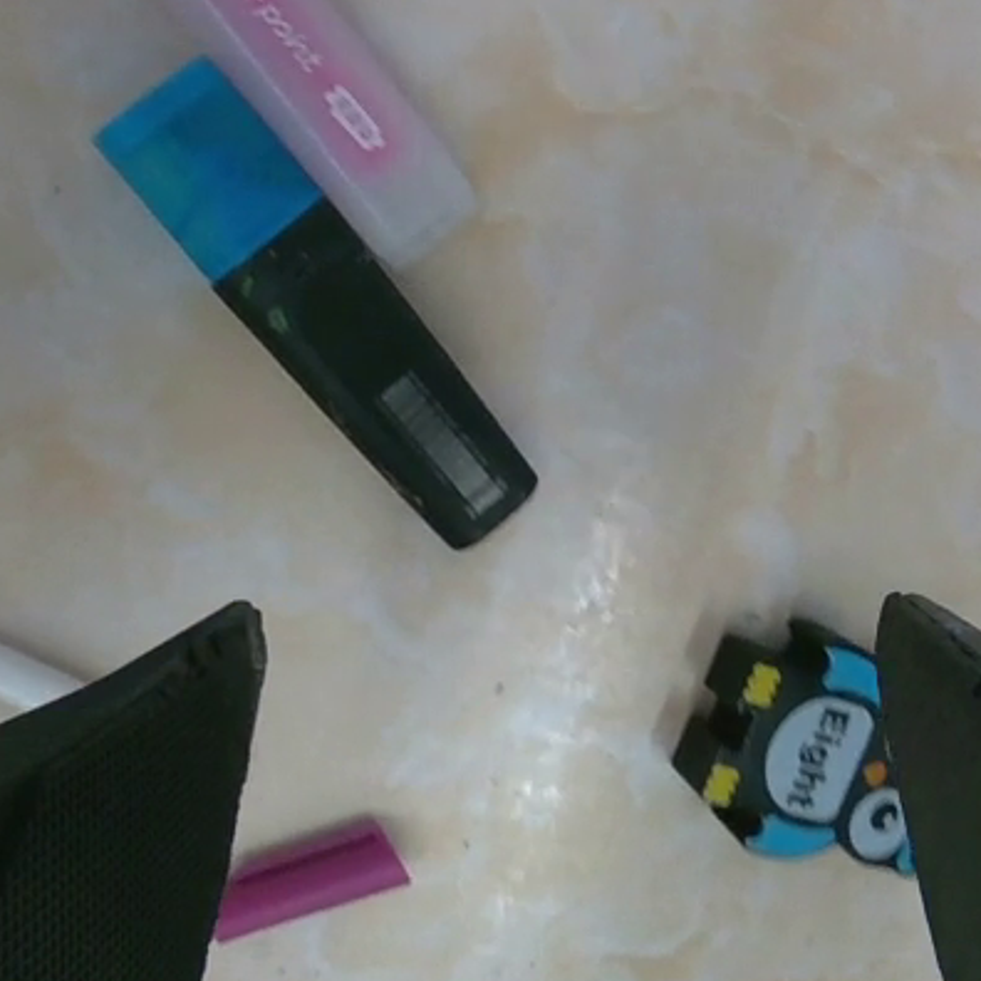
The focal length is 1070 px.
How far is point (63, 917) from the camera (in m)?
0.089
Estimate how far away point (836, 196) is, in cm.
24.7
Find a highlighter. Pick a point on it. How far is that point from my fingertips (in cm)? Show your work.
Where the fingertips would meet: pixel (577, 622), depth ~ 14.9 cm
Highlighter: pixel (263, 234), depth ~ 19.6 cm
Forward = object depth - fingertip depth = 19.6 - 14.9 = 4.7 cm
Right of the fingertips ~ -5.8 cm
Down from the fingertips ~ -6.5 cm
Distance = sqrt(forward**2 + right**2 + down**2) = sqrt(4.7**2 + (-5.8)**2 + (-6.5)**2) = 9.9 cm
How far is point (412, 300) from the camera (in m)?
0.222
